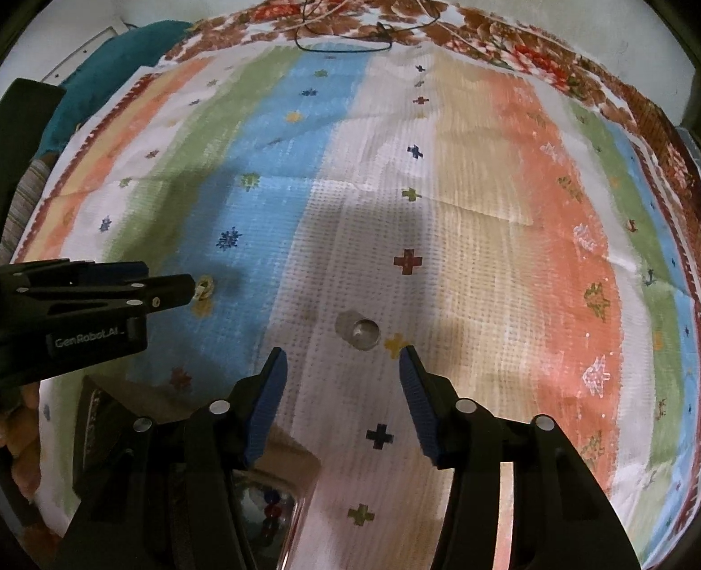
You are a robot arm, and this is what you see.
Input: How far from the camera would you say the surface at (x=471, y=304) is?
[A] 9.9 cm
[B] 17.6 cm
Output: [B]
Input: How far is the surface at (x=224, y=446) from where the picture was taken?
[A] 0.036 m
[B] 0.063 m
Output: [B]
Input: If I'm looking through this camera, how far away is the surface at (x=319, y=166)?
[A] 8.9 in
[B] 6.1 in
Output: [A]
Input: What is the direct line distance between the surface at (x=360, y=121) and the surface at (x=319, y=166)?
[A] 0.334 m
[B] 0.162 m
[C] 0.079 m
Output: [C]
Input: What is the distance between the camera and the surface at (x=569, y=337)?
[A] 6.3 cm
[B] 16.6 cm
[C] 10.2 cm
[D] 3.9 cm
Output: [B]
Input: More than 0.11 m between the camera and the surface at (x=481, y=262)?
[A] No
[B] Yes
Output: [B]
